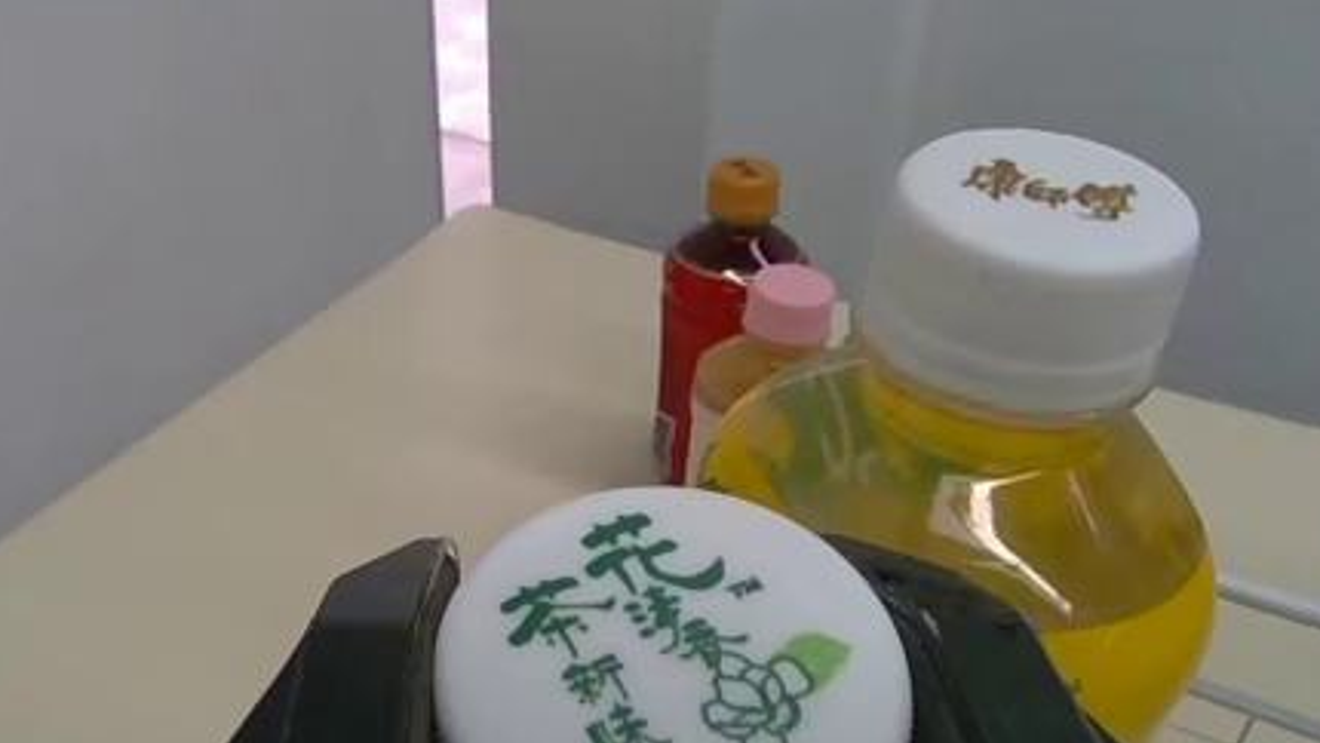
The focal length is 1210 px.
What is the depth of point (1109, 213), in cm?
9.3
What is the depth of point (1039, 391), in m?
0.094
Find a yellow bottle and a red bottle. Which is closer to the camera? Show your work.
Yellow bottle: pixel (971, 440), depth ≈ 10.1 cm
Red bottle: pixel (713, 259), depth ≈ 49.2 cm
Compare the depths: 10.1 < 49.2
Closer to the camera: yellow bottle
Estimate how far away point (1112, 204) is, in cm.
9.4
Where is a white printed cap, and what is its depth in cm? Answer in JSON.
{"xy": [679, 701], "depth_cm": 7.3}
